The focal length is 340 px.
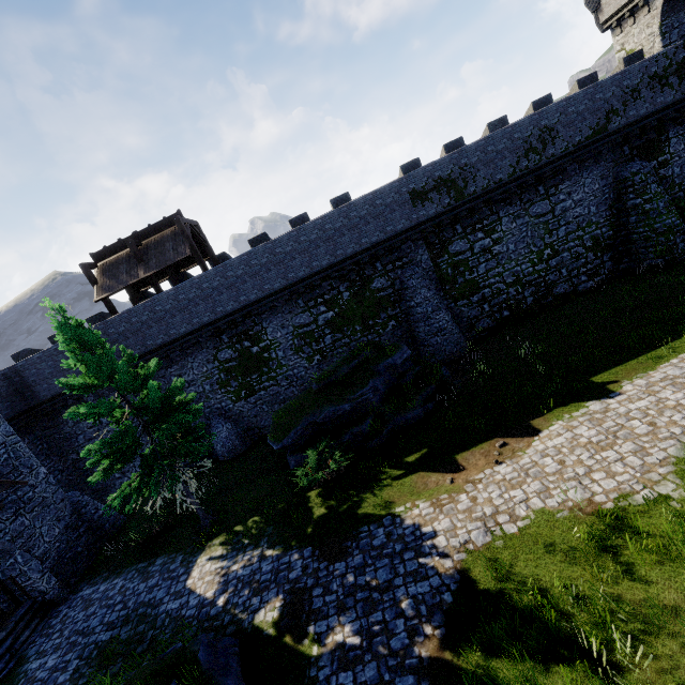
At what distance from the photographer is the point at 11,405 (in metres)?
19.3

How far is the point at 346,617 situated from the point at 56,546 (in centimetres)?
1563

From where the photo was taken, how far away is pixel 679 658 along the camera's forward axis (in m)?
5.55

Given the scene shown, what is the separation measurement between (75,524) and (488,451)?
20.1 m

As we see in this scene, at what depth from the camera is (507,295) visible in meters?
20.7

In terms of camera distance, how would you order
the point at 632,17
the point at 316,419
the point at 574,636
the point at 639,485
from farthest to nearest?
the point at 632,17
the point at 316,419
the point at 639,485
the point at 574,636

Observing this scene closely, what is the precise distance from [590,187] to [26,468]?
32.7 meters

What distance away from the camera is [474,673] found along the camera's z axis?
21.7ft

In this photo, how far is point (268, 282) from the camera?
62.9 feet

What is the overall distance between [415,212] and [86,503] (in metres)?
23.5

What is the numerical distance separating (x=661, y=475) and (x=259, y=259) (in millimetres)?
18015

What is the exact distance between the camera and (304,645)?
8.39 meters

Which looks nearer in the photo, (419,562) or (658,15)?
(419,562)

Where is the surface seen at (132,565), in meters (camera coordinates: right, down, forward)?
(-9.09, 9.65, 14.80)

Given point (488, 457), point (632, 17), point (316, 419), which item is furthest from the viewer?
point (632, 17)

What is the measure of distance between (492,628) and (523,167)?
2019cm

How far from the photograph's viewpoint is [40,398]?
20.1m

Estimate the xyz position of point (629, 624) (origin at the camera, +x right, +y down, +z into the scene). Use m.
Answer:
(5.10, 5.01, 6.08)

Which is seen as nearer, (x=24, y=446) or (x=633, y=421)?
(x=633, y=421)

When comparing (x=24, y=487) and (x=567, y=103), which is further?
(x=567, y=103)

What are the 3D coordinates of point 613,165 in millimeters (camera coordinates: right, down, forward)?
(15151, -9891, 19125)

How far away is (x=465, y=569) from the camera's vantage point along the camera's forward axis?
336 inches

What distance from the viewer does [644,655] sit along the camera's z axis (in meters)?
5.79
